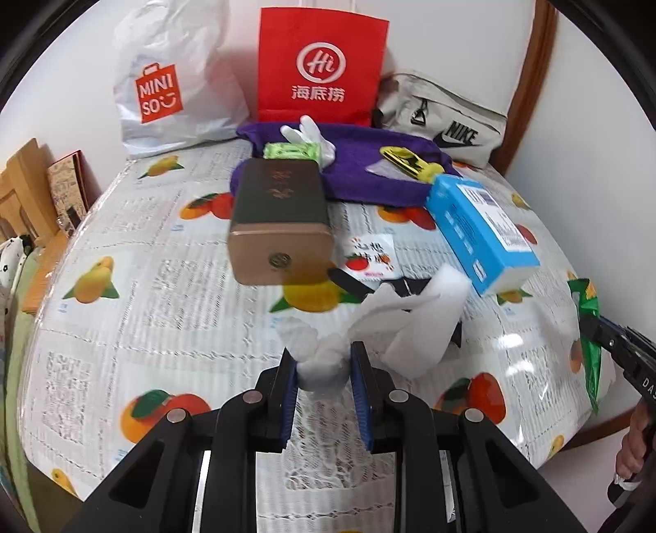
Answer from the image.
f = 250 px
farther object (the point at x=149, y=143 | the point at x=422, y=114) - The point at x=422, y=114
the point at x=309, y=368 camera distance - 10.4 centimetres
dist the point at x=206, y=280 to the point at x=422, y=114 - 50.5 centimetres
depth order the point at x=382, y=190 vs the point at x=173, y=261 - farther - The point at x=382, y=190
